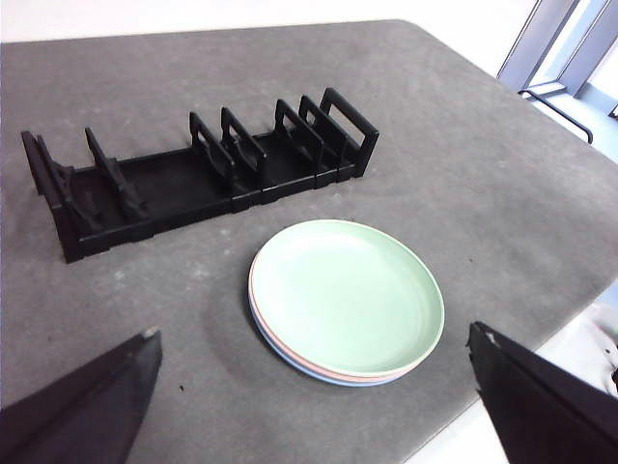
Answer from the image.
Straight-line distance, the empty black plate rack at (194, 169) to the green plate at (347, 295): 0.258 meters.
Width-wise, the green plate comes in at 0.203 meters.
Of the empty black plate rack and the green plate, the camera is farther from the empty black plate rack.
